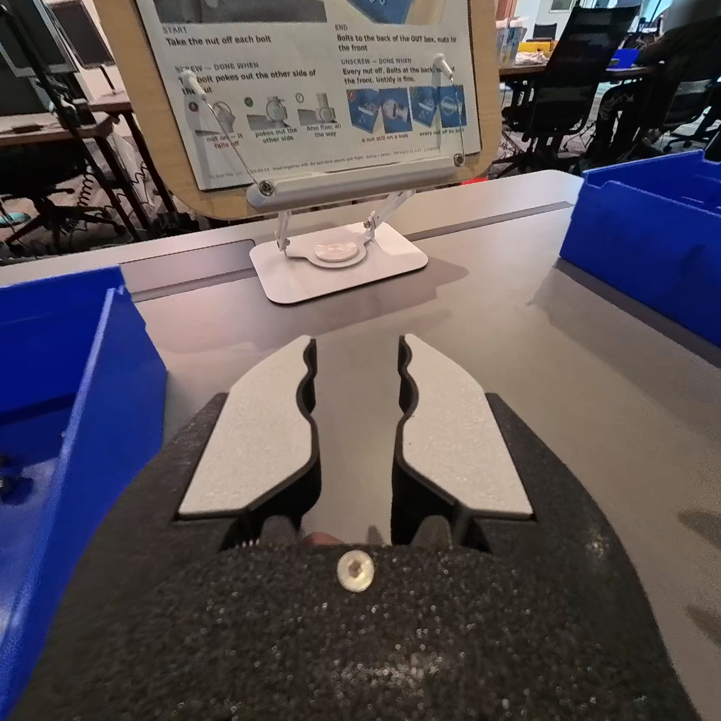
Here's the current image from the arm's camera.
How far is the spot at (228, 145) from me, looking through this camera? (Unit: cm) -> Approximately 25 cm.
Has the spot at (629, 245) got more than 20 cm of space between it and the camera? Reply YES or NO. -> YES.
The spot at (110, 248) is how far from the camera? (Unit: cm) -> Approximately 47 cm.
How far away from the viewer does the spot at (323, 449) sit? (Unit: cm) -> Approximately 23 cm.
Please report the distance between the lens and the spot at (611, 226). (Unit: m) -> Approximately 0.34 m.
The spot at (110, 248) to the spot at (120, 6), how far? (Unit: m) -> Approximately 0.35 m.
